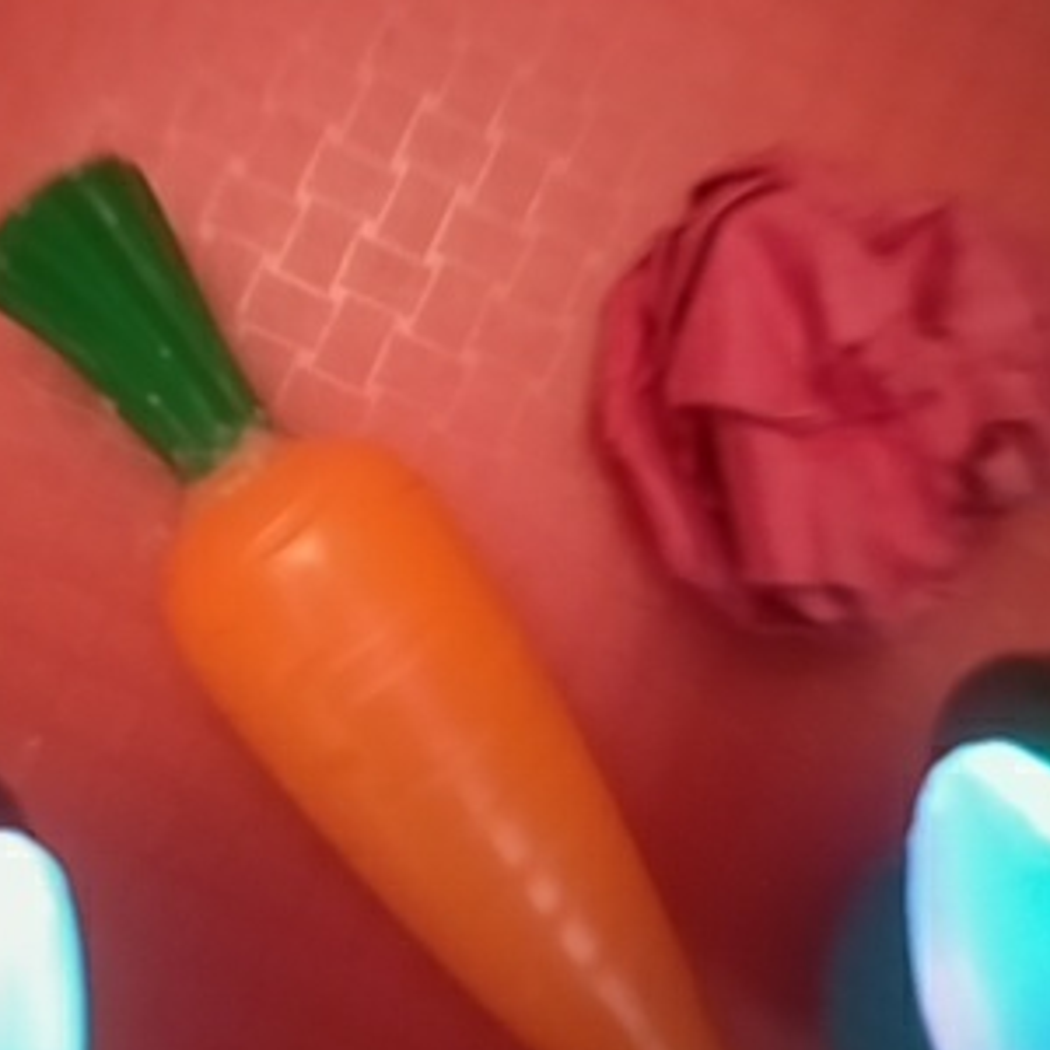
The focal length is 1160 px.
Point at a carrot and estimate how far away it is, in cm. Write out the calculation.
Pixel: (411, 757)
Edge pixels: (280, 784), (516, 626)
Apparent size = √((516 − 280)² + (784 − 626)²) = 284 px
Physical size ≈ 2.7 cm
Depth = focal length × physical size / apparent size = 1160 × 2.7 / 284 = 11.0 cm
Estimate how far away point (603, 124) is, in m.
0.135
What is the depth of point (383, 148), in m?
0.133
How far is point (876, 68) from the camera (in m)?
0.139
